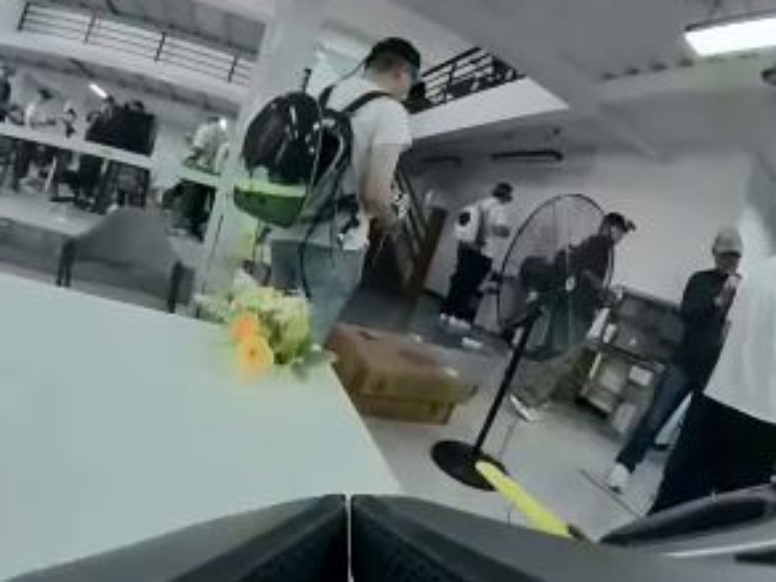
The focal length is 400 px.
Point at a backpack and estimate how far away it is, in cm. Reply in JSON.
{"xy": [298, 142], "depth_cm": 110.4}
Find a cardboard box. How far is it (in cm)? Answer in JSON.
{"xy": [394, 368], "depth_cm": 217.9}
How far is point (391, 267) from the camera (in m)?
5.021
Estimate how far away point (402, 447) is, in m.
2.023
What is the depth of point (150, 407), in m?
0.347
